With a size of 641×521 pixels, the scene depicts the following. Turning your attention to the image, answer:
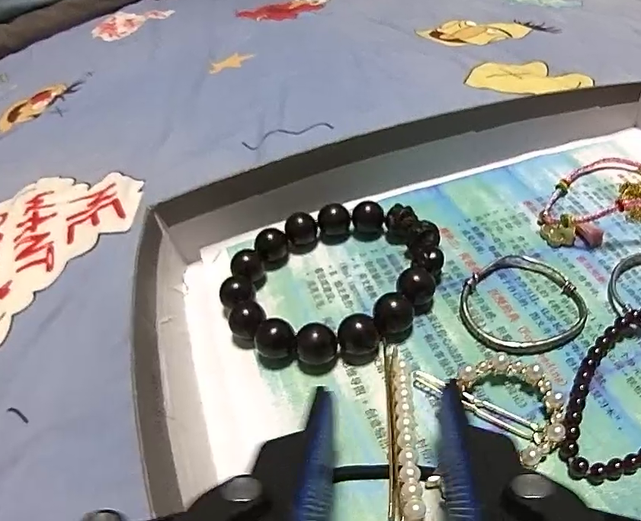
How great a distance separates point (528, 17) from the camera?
458 mm

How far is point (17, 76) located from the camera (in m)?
0.577

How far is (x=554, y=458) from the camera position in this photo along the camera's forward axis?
0.392ft

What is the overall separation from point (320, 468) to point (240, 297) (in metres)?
0.094

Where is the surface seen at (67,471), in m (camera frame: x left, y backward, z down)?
(0.095, -0.141, 0.074)

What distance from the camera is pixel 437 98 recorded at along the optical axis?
11.91 inches

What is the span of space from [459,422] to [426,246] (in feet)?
0.307

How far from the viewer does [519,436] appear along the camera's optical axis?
0.128 m

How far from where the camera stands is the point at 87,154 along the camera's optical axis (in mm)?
322

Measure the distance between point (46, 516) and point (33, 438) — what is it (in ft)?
0.113

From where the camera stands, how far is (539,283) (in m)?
0.172

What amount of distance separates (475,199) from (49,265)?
8.84 inches

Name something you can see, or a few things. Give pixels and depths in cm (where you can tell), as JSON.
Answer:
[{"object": "big black bead bracelet", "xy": [332, 287]}, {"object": "blue cartoon-print duvet", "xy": [237, 85], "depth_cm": 37.0}, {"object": "shallow grey box", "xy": [157, 329], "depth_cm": 15.9}, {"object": "pearl hair clip", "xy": [406, 451], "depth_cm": 12.8}]

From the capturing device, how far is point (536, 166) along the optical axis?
0.225 metres

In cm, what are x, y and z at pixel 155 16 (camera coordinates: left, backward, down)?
(28.5, -67.3, -40.2)

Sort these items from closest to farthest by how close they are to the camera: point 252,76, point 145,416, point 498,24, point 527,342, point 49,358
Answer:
1. point 145,416
2. point 527,342
3. point 49,358
4. point 252,76
5. point 498,24

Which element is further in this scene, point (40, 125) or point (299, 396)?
point (40, 125)

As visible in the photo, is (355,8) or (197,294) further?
(355,8)
